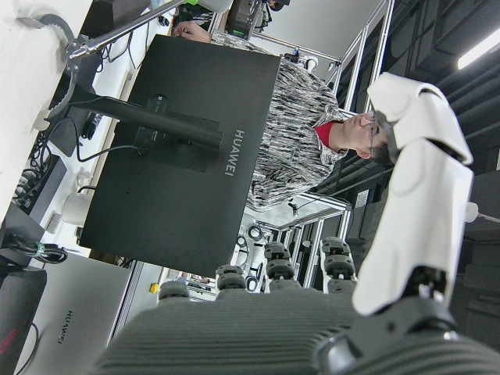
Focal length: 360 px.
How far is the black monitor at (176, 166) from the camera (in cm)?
81.7
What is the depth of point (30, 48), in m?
0.471
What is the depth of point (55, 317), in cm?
80.5
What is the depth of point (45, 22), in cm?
46.4
